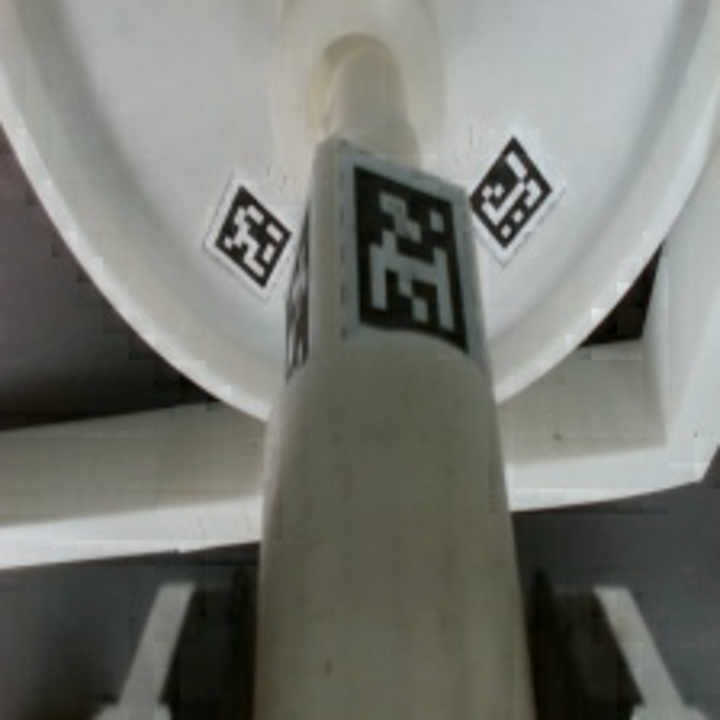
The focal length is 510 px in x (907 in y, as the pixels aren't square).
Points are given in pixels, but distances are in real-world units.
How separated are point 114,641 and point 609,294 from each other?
330 mm

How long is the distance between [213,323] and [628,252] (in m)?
0.148

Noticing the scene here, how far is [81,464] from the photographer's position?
22.4 cm

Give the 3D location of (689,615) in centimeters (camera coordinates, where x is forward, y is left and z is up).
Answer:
(32.6, -20.8, -9.4)

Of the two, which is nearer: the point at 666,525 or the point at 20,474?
the point at 20,474

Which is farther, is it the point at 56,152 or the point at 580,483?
the point at 580,483

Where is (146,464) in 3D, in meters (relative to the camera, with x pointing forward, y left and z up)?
(0.222, 0.095, -0.027)

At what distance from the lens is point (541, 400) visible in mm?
207

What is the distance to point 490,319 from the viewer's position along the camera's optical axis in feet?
0.653

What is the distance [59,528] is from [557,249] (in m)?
0.213

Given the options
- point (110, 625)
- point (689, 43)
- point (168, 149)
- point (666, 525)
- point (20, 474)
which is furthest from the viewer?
point (110, 625)

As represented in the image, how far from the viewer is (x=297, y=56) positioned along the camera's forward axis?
0.141m

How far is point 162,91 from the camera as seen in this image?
6.13 inches

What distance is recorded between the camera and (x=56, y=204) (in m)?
0.158

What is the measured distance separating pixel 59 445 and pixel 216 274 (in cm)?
9.8

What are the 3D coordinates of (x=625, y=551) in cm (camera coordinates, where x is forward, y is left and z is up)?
(28.7, -14.7, -6.2)

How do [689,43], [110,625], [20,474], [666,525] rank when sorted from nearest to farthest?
[689,43] < [20,474] < [666,525] < [110,625]

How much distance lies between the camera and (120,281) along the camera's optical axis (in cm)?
17.5

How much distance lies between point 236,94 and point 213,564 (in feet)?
0.547

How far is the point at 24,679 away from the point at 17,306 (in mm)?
263

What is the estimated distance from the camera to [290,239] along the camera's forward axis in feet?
0.599

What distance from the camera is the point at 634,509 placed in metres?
0.266

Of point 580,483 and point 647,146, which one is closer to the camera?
point 647,146
